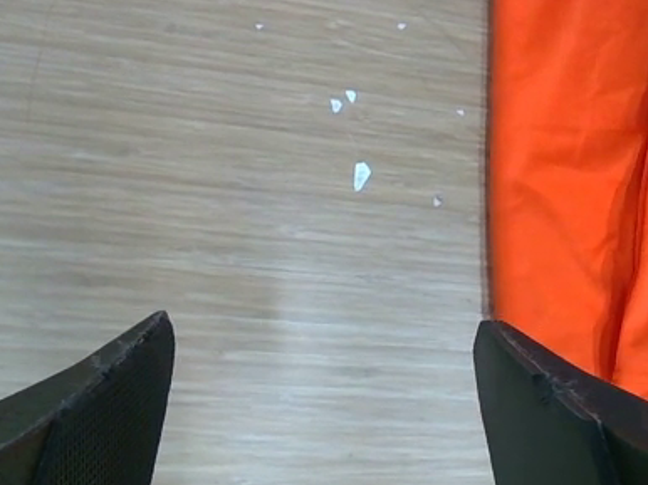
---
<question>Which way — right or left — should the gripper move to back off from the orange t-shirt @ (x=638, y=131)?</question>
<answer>Left</answer>
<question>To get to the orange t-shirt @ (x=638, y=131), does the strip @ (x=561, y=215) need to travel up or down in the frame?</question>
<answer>Up</answer>
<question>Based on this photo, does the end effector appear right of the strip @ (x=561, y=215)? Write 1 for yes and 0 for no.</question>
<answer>0</answer>
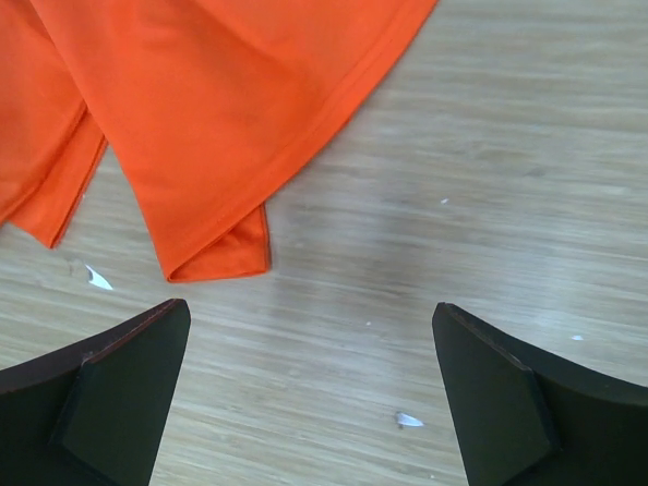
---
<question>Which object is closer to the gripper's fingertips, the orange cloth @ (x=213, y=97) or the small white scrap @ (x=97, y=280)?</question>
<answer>The orange cloth</answer>
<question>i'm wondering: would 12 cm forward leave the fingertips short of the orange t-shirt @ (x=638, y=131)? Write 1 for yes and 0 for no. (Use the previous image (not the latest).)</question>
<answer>1</answer>
